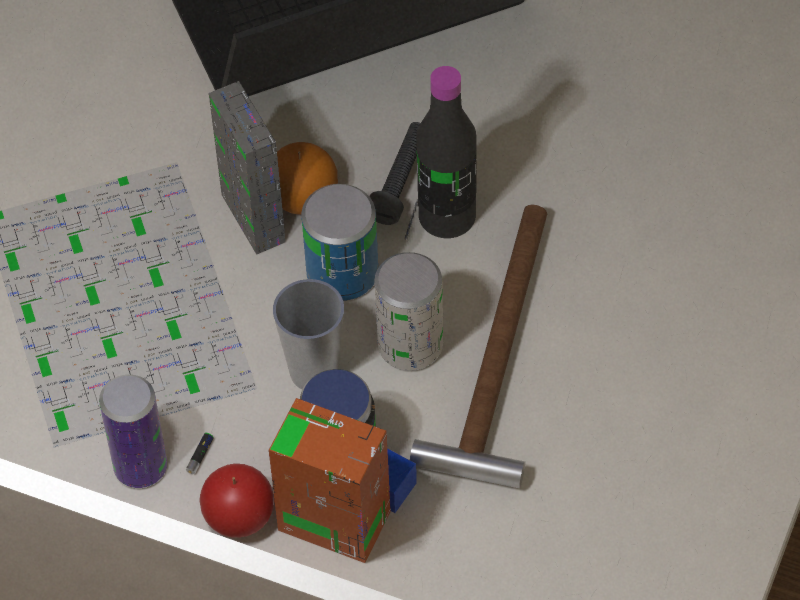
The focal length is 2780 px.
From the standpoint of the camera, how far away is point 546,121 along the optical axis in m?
2.961

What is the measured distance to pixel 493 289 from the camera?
111.98 inches

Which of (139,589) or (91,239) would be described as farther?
(91,239)

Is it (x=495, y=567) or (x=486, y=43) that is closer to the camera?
(x=495, y=567)

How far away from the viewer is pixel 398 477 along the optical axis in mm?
2680

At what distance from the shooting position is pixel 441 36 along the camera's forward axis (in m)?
3.027

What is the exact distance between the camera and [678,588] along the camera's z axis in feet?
8.700

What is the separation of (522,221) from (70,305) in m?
0.471

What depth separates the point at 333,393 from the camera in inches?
104.40

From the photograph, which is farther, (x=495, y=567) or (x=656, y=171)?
(x=656, y=171)

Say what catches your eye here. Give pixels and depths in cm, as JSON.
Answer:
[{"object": "can", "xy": [133, 431], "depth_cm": 263.0}, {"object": "battery", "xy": [199, 453], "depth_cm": 273.3}]

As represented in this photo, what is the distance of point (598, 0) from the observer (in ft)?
10.008

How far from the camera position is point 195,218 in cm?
290.1

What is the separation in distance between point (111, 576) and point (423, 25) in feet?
3.420

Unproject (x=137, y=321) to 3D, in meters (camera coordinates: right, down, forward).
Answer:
(-0.267, 0.022, 2.832)

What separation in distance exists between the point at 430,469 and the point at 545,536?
0.131 metres

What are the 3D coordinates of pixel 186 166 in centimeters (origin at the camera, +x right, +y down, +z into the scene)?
(-22.5, -14.1, 293.8)

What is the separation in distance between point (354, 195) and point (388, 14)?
0.222 m
